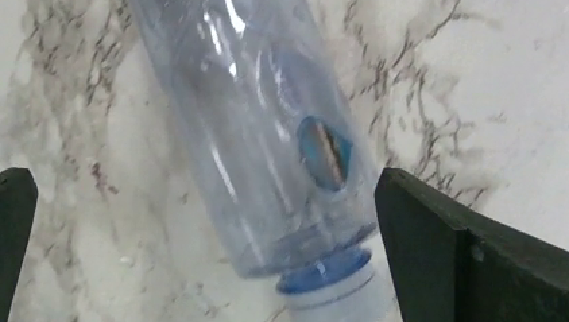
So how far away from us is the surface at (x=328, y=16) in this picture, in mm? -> It's roughly 223 millimetres from the lens.
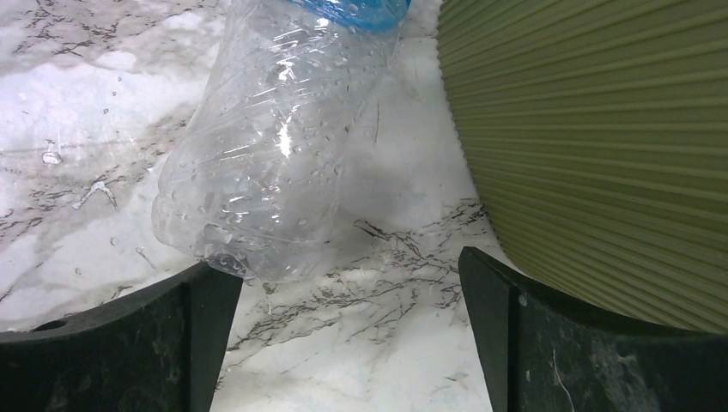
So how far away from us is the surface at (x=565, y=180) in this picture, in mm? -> It's roughly 132 millimetres from the lens.
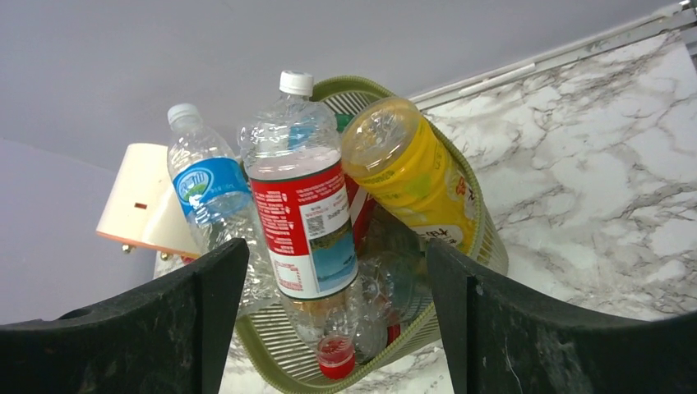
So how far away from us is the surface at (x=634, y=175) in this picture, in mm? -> It's roughly 448 millimetres from the lens.
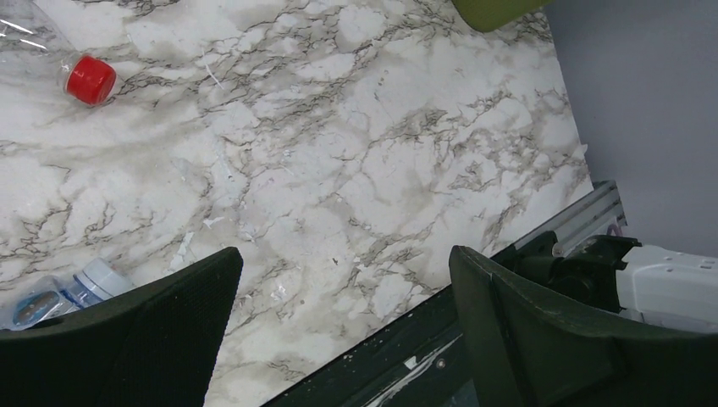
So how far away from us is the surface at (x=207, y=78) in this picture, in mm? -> It's roughly 336 millimetres from the lens.
